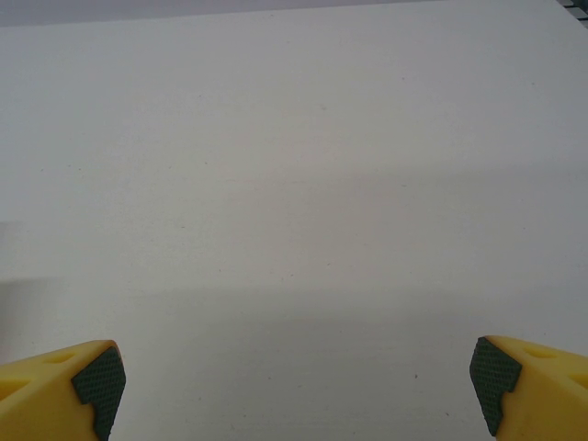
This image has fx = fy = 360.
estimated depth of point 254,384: 0.14 m
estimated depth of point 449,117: 0.23 m
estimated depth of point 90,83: 0.29 m
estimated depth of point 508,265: 0.17 m
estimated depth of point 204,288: 0.17 m
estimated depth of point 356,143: 0.22 m
